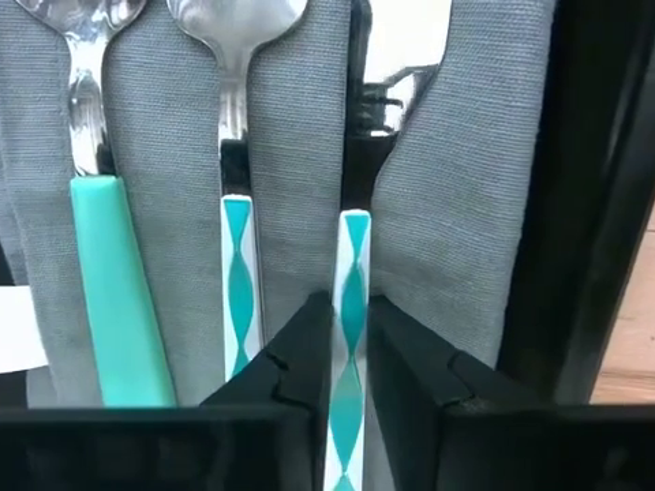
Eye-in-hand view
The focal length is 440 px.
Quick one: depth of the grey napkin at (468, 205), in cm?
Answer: About 9.3 cm.
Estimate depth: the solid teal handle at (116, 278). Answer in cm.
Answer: About 10.7 cm.
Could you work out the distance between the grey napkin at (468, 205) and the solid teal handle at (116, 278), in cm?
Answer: About 8.3 cm.
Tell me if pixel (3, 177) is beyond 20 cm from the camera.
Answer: No.
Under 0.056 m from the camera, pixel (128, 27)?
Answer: No.
